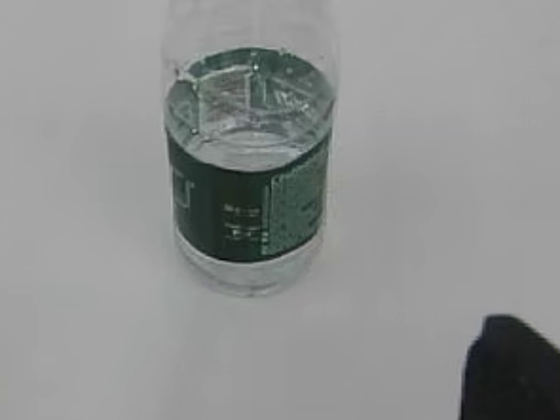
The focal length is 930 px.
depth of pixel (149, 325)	371 mm.
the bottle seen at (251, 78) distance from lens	294 mm.
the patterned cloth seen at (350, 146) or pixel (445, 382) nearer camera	Not visible.
